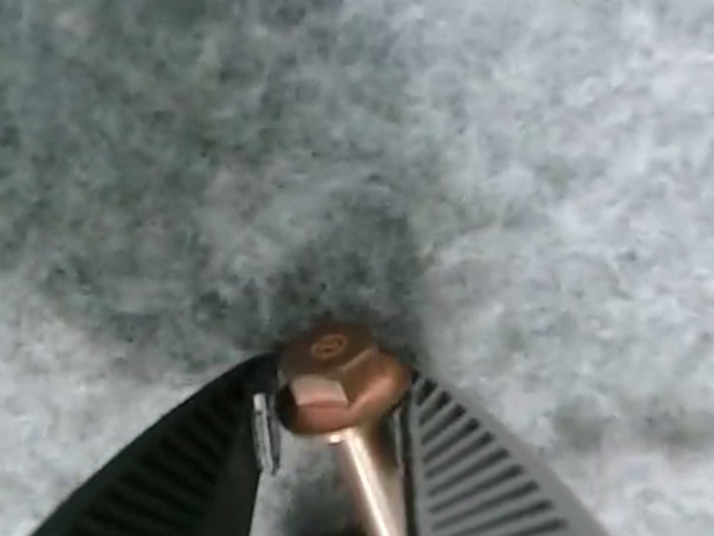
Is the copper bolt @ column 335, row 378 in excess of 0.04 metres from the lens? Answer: yes
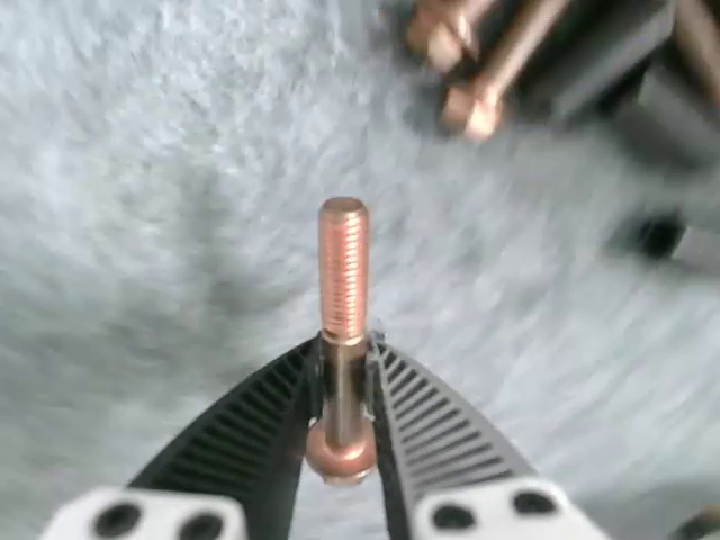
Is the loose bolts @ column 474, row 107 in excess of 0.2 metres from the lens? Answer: no
